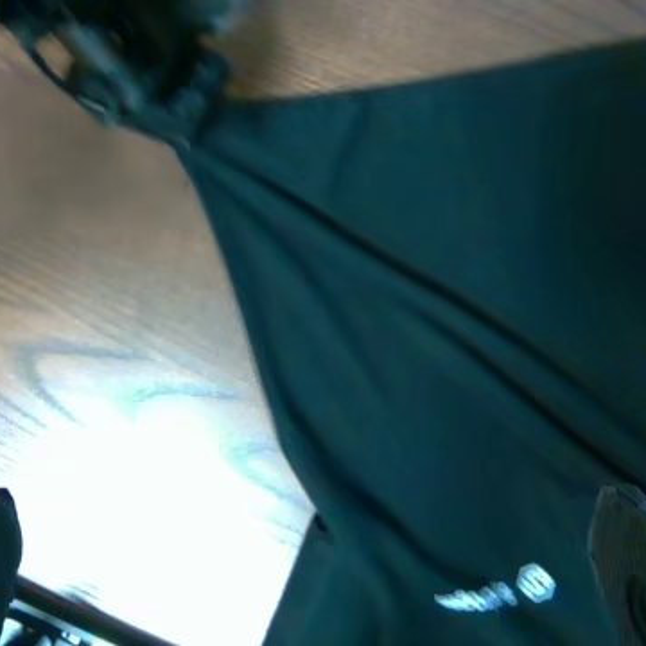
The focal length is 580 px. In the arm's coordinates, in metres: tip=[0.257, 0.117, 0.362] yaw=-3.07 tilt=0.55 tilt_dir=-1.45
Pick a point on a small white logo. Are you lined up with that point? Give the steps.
Small white logo: at (487, 600)
Where the gripper would land: (315, 419)
Error right in the picture ≈ 0.132 m
Error up in the picture ≈ -0.135 m
Picture right, in the arm's axes = (cos(yaw), sin(yaw)) = (cos(-3.07), sin(-3.07)) = (-0.997, -0.072)
Picture up, in the arm's axes = (-sin(yaw), cos(yaw)) = (0.072, -0.997)
Move = error right × picture right + error up × picture up = 0.132 × (-0.997, -0.072) + (-0.135) × (0.072, -0.997) = (-0.141, 0.125) m
New position = tip + move = (0.257, 0.117) + (-0.141, 0.125) = (0.116, 0.242) m
Length of the move = √((-0.141)² + 0.125²) = 0.188 m
Lined up (within 0.02 m)? 0.188 ≥ 0.02, so no
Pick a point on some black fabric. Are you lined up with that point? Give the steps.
Black fabric: at (517, 338)
Where the gripper would land: (315, 419)
Error right in the picture ≈ 0.162 m
Error up in the picture ≈ 0.067 m
Picture right, in the arm's axes = (cos(yaw), sin(yaw)) = (cos(-3.07), sin(-3.07)) = (-0.997, -0.072)
Picture up, in the arm's axes = (-sin(yaw), cos(yaw)) = (0.072, -0.997)
Move = error right × picture right + error up × picture up = 0.162 × (-0.997, -0.072) + 0.067 × (0.072, -0.997) = (-0.157, -0.078) m
New position = tip + move = (0.257, 0.117) + (-0.157, -0.078) = (0.100, 0.039) m
Length of the move = √((-0.157)² + (-0.078)²) = 0.175 m
Lined up (within 0.02 m)? 0.175 ≥ 0.02, so no
